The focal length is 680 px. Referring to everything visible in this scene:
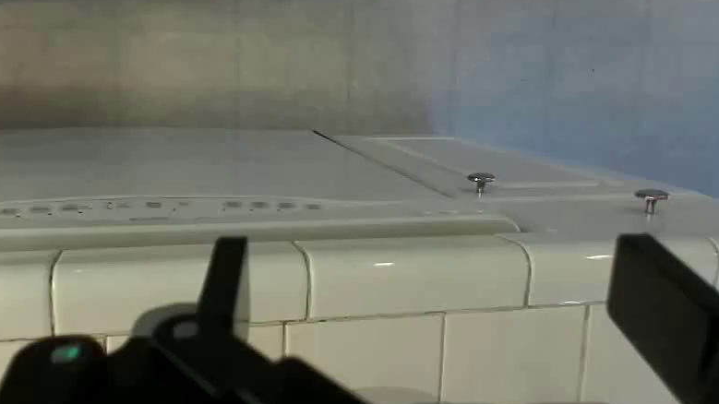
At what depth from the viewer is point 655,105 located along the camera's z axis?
5.261ft

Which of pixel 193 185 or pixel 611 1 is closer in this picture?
pixel 193 185

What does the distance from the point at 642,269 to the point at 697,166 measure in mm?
1690

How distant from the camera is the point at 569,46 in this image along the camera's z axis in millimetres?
1514

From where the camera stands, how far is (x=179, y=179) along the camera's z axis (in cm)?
69.1

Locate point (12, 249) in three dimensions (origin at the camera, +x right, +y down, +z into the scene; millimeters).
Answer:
(-231, 32, 435)

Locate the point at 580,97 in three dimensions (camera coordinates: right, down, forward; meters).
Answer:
(0.488, -0.235, 1.548)

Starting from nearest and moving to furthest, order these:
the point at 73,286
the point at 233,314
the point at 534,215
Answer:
1. the point at 233,314
2. the point at 73,286
3. the point at 534,215

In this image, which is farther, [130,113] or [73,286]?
[130,113]

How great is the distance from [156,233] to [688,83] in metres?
1.477

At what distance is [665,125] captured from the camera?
1622 mm

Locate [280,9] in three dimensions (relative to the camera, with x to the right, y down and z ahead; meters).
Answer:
(-0.160, -0.385, 1.329)

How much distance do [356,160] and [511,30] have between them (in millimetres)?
736

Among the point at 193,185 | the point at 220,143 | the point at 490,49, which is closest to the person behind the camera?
the point at 193,185

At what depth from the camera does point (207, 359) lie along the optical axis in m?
0.107

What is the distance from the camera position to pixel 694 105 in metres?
1.632

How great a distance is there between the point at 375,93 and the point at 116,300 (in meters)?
1.070

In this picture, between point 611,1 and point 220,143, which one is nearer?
point 220,143

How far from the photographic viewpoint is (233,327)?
0.417 ft

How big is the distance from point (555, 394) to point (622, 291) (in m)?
0.374

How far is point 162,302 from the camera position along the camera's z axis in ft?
1.350

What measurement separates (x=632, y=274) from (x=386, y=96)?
4.241 feet

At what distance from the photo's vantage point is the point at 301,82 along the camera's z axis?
1.372m
